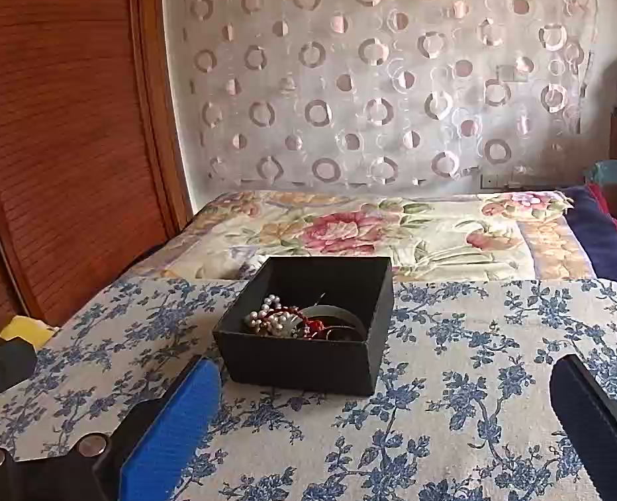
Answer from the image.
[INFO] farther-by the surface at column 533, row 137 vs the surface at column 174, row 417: 176 cm
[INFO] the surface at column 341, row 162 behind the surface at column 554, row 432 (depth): 200 cm
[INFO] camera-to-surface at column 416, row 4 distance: 175 cm
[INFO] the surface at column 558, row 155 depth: 184 cm
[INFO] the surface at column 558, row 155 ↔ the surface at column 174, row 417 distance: 229 cm
